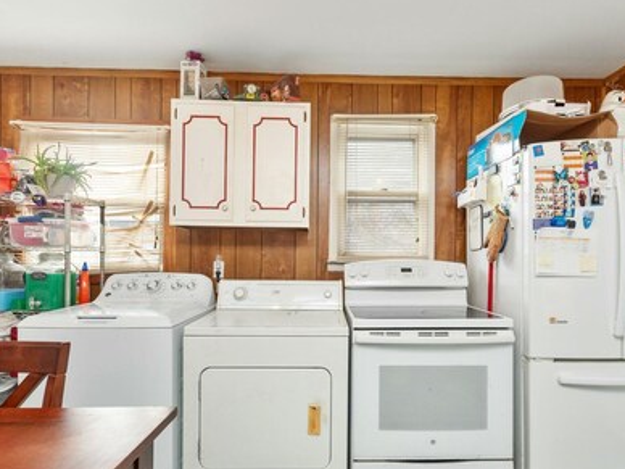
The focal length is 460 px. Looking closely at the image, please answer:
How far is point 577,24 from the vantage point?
2364 millimetres

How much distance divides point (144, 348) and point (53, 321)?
16.1 inches

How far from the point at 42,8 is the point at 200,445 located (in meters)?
2.21

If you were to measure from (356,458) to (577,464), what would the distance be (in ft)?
3.34

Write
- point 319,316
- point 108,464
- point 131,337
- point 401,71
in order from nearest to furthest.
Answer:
1. point 108,464
2. point 131,337
3. point 319,316
4. point 401,71

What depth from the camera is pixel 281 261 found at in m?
2.97

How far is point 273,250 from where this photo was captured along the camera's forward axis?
117 inches

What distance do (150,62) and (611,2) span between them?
2518mm

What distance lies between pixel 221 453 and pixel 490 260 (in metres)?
1.63

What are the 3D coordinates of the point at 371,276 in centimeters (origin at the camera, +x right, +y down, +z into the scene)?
(35, 25, 265)

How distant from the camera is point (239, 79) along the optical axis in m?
3.04

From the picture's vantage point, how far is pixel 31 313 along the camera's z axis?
247 centimetres

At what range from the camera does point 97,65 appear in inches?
118

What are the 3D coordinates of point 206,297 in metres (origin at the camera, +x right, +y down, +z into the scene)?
(-0.62, 0.38, 2.73)

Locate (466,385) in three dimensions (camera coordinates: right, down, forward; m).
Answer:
(0.71, 0.70, 2.04)

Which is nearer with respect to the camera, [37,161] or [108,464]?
[108,464]

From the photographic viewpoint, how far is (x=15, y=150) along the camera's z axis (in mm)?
3021

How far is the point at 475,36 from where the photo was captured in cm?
249

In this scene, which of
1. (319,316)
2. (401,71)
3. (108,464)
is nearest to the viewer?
(108,464)

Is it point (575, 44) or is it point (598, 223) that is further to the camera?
point (575, 44)

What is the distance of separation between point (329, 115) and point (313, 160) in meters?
0.31

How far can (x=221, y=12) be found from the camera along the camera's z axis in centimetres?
234

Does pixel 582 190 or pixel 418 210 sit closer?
pixel 582 190
